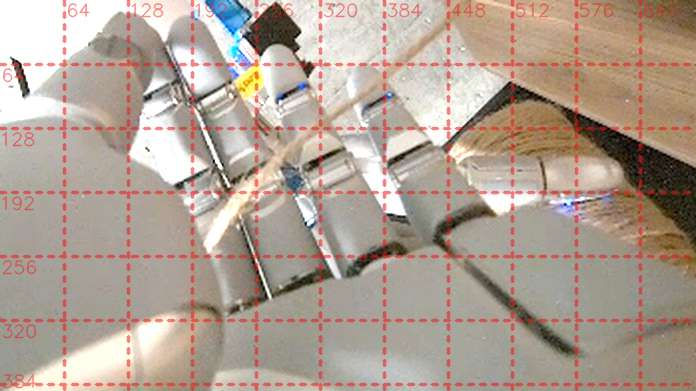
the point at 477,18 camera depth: 30.0 inches
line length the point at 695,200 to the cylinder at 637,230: 17.7 inches
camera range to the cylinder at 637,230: 8.2 inches
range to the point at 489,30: 30.0 inches
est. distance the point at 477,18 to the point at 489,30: 1.0 inches
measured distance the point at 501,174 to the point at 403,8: 26.9 inches
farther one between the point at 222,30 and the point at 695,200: The point at 222,30
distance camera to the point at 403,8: 31.9 inches
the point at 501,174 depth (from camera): 7.7 inches
